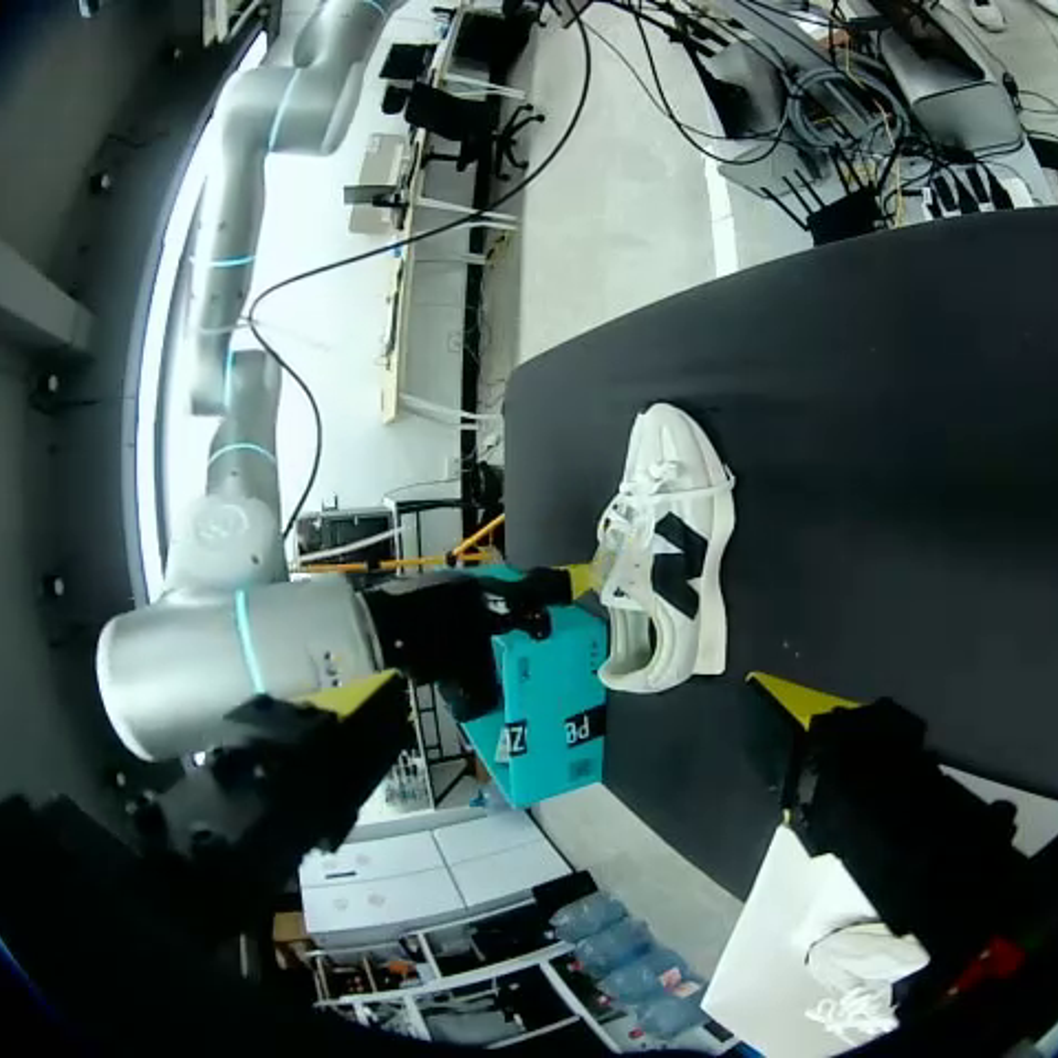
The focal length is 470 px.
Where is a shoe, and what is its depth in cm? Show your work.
Location: (668, 519)
Edge pixels: (656, 690), (671, 406)
Size in pixels = sqrt((671 - 656)^2 + (690 - 406)^2) = 284 px
Actual size ≈ 27.4 cm
Distance from the camera = focal length * actual size / size in pixels = 470 * 27.4 / 284 = 45.3 cm
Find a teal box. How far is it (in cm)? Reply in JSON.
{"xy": [541, 743], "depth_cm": 60.3}
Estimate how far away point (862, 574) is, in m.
0.306
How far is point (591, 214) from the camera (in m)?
1.926
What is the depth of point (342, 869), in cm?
224.9
